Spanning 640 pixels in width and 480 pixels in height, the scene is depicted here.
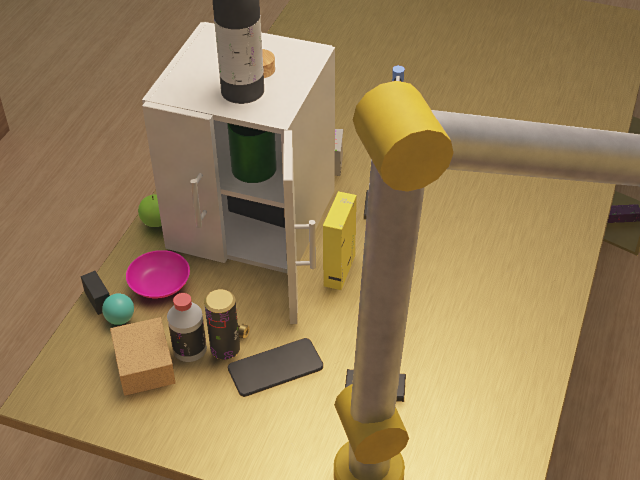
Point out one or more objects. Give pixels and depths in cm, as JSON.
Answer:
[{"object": "bottle", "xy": [186, 329], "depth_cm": 175.6}, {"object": "phone", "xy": [275, 367], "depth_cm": 179.7}]

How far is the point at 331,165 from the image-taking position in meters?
2.06

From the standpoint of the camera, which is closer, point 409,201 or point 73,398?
point 409,201

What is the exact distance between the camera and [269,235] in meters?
2.03

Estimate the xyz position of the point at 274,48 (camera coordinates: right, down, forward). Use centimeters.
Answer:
(-8.3, -35.1, 188.6)

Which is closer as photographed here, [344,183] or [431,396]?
[431,396]

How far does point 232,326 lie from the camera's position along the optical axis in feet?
5.79

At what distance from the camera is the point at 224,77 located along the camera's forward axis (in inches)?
68.61

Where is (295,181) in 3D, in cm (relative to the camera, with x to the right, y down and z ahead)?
(-4.4, -10.4, 183.5)

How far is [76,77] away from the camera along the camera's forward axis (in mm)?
3944

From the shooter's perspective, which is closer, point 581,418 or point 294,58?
point 294,58

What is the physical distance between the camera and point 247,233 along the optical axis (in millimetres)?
2030

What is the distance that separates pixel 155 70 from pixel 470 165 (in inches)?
116.38

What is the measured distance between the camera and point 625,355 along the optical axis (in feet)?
9.71

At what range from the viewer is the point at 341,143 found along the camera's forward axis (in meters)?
2.14

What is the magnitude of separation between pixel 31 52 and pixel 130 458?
2.75 meters

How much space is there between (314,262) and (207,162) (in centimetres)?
25.8

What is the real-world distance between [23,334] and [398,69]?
166.8 centimetres
